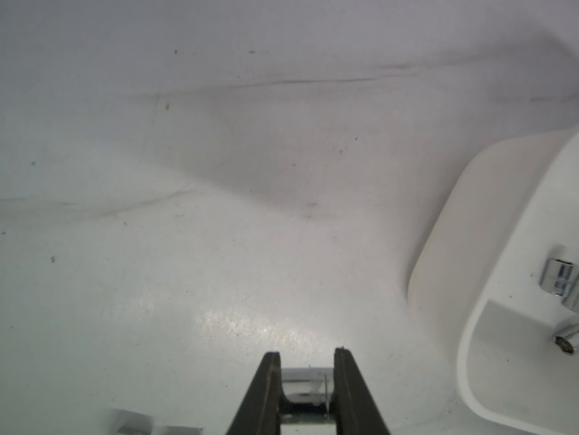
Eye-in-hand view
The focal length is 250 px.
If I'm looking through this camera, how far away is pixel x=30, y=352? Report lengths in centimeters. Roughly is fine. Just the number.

15

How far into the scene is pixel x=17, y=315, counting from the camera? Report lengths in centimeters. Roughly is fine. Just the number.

14

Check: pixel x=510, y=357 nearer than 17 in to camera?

yep

